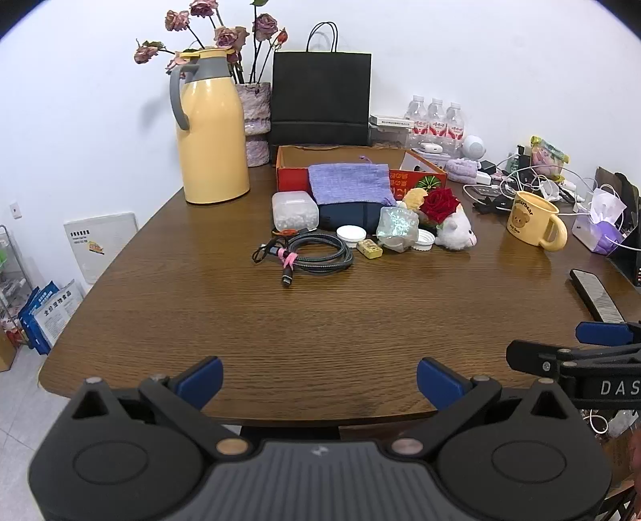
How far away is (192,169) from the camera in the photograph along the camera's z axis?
0.491m

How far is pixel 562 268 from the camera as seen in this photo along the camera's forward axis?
0.392 m

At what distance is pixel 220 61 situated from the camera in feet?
1.327

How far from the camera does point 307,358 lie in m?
0.256

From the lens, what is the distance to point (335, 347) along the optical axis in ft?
0.875

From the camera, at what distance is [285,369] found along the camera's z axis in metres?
0.245

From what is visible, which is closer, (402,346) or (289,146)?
(402,346)

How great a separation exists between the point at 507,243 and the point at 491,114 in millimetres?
598

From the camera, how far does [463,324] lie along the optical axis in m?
0.290

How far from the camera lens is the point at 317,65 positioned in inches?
23.09

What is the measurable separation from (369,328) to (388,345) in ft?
0.089

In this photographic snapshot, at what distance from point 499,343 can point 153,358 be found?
1.133 feet

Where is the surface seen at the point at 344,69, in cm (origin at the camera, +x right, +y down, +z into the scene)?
(5.6, -54.4, 59.1)

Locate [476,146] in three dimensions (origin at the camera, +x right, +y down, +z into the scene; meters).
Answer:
(0.468, -0.432, 0.741)

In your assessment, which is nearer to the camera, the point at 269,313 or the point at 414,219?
the point at 269,313

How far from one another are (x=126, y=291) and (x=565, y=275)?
66.0cm

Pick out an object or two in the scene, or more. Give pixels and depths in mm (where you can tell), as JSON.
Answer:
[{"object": "red cardboard box", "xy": [289, 178], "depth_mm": 489}, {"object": "dark blue case", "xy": [349, 215], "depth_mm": 426}, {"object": "flower vase", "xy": [257, 120], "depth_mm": 668}, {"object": "wooden table", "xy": [321, 321], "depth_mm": 293}, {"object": "crumpled clear bag", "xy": [397, 229]}, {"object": "clear plastic container", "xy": [293, 209]}]
